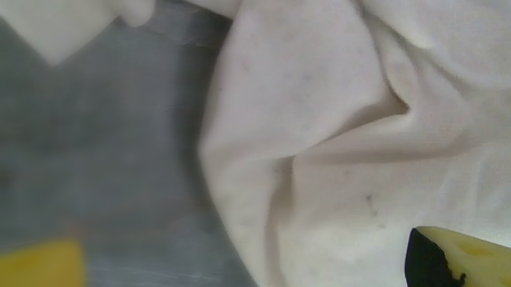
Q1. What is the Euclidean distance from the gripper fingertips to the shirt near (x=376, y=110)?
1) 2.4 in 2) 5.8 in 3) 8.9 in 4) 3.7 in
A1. 2

